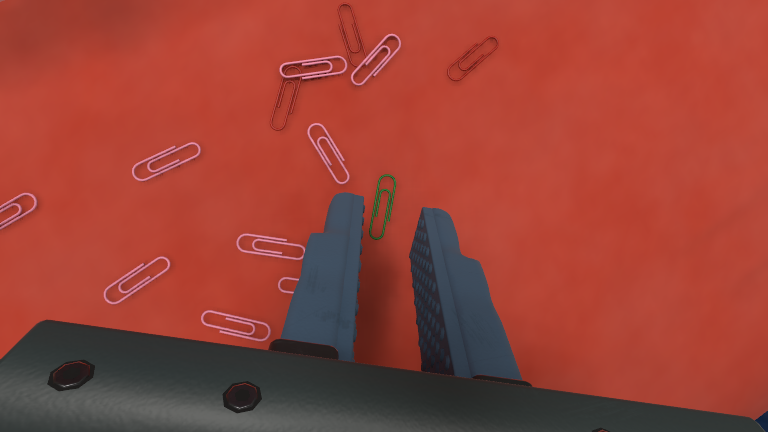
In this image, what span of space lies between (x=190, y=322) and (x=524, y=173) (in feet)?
0.497

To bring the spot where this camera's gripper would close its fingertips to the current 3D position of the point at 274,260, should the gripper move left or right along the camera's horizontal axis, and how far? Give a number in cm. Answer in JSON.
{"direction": "left", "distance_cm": 4.6}

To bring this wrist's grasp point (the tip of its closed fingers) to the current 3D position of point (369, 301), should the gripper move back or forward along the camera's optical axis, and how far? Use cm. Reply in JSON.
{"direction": "forward", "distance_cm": 2.9}

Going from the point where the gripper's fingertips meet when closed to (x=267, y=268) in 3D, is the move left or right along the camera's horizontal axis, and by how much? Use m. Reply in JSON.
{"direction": "left", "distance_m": 0.048}

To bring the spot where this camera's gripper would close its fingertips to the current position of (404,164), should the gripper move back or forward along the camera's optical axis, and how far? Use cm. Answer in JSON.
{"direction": "forward", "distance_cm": 3.2}

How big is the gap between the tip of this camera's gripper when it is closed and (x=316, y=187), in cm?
4.3

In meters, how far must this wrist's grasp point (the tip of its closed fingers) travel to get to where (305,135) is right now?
0.057

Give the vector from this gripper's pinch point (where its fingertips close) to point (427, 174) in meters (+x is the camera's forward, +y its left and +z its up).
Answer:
(0.033, -0.017, 0.021)

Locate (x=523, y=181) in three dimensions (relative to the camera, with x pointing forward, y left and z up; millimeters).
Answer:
(191, -61, 15)

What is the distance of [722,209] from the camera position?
7.81 inches

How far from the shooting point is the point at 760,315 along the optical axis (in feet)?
0.661

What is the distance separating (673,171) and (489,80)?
0.308 feet

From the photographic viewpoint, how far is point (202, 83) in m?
0.177

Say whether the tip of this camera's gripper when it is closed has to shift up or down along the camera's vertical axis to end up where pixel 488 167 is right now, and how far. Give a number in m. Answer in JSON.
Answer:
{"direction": "up", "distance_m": 0.024}

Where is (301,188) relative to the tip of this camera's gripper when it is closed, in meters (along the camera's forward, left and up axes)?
(0.027, 0.035, 0.015)

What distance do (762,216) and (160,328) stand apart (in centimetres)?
26.8

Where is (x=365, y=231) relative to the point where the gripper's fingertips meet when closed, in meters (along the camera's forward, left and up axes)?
(0.030, 0.009, -0.003)

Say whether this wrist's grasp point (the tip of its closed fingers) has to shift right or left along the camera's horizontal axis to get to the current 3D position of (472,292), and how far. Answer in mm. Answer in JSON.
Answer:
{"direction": "right", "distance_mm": 21}

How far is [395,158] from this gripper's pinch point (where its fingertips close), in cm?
4.2

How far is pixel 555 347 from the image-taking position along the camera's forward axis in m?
0.190
